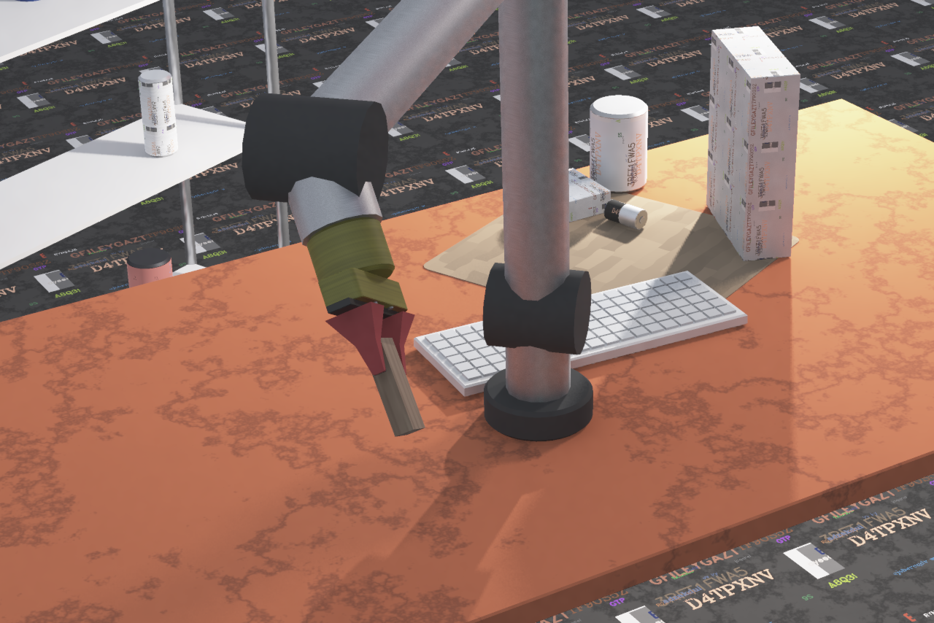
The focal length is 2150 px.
Tell me the distance from the viewpoint to the battery located at (625, 214). Use metres. Round it. Just the number.
Answer: 2.7
Of the surface at (511, 383) and the surface at (475, 9), which is a longer way from the camera?
Answer: surface at (511, 383)
how far apart the block located at (397, 393) and the surface at (475, 9)
Use metres. Round it. Just the number.
Answer: 0.4
